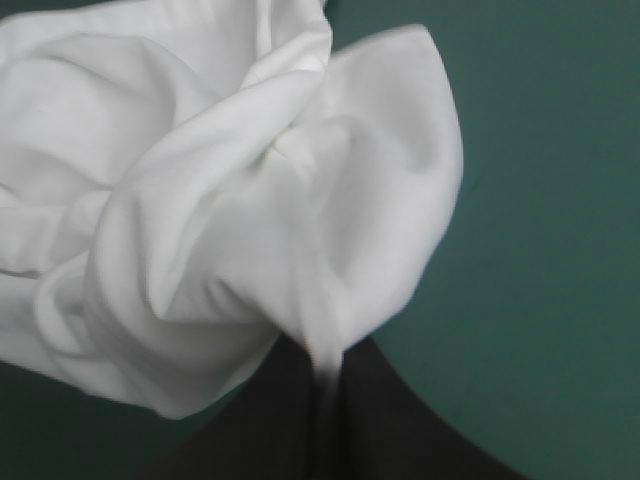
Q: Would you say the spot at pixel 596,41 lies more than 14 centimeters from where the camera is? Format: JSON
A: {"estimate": true}
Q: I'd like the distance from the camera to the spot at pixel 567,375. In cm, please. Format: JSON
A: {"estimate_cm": 28.0}
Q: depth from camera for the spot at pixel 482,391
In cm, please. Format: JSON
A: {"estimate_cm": 28.0}
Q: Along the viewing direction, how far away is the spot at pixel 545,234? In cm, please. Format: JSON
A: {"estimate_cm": 27.9}
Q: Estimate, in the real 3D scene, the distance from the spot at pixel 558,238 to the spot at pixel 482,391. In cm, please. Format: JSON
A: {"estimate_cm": 9.6}
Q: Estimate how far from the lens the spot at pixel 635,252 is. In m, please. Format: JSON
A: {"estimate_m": 0.279}
